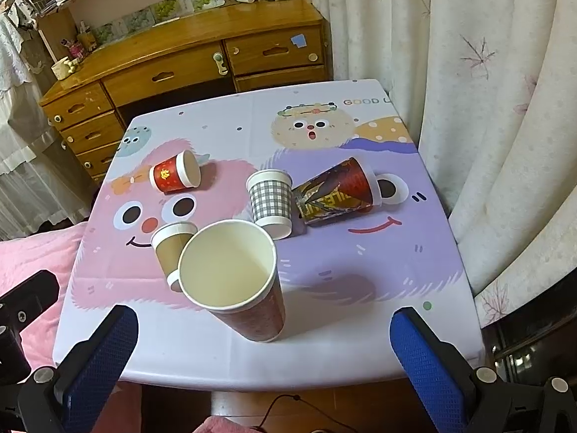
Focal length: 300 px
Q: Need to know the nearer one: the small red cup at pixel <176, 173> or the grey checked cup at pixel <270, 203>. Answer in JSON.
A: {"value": "grey checked cup"}
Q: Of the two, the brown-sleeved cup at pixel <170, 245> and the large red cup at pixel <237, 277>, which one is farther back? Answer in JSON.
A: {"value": "brown-sleeved cup"}
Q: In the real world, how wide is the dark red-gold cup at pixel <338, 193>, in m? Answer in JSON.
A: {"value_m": 0.069}
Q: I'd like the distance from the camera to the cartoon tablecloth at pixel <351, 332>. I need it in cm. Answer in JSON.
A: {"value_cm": 37.2}
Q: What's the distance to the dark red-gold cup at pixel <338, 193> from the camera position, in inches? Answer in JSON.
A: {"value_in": 16.7}
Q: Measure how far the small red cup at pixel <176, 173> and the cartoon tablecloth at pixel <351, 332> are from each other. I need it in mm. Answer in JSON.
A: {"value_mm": 395}
